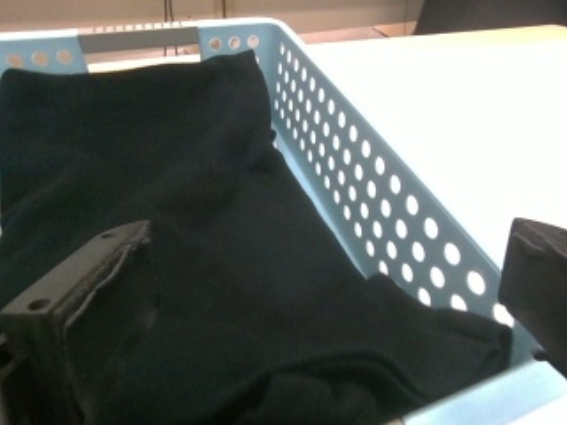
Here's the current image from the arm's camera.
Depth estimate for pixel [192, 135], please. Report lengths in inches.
Pixel [192, 135] lies at roughly 10.3in from the camera.
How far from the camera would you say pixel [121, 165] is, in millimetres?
Pixel [121, 165] appears at a camera distance of 243mm.
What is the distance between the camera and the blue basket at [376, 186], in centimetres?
The blue basket at [376, 186] is at a depth of 19.9cm.
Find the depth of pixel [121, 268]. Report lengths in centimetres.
Seen from the camera, pixel [121, 268] lies at a depth of 7.9cm.
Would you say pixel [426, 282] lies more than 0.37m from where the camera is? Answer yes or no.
no
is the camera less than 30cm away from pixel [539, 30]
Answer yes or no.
no
